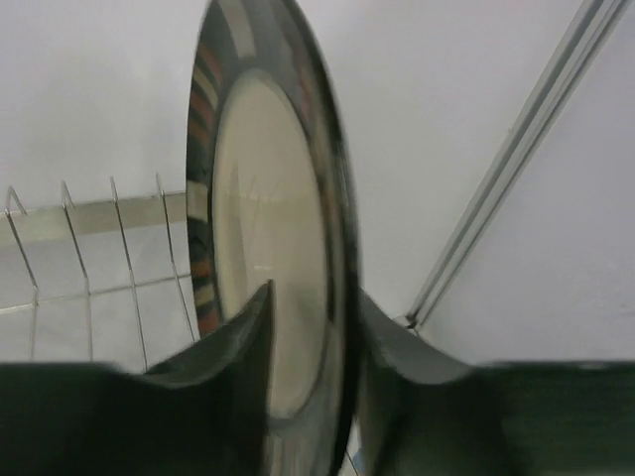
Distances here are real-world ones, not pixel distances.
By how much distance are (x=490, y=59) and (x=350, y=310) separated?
0.38m

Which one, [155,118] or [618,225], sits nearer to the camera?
[155,118]

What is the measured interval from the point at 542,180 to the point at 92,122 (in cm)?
48.7

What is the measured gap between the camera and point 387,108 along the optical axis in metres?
0.37

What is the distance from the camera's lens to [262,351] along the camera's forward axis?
9.4 cm

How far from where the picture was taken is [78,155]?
10.78 inches

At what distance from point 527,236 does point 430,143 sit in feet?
0.66

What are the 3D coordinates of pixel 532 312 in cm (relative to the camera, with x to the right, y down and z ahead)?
(29.7, 10.1, 52.8)

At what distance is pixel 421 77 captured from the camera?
0.37 m

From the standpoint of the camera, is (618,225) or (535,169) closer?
(618,225)

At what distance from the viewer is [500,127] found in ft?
1.52

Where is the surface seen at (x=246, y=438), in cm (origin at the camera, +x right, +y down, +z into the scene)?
(-1.4, 4.0, 7.7)

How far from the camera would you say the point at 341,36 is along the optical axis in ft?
1.00

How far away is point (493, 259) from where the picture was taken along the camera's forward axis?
567 mm

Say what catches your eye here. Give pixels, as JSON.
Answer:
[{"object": "checked plate", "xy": [258, 228]}]

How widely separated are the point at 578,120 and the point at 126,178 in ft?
1.54

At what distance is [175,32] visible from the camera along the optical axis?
25.0cm

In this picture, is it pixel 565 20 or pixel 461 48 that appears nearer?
pixel 461 48
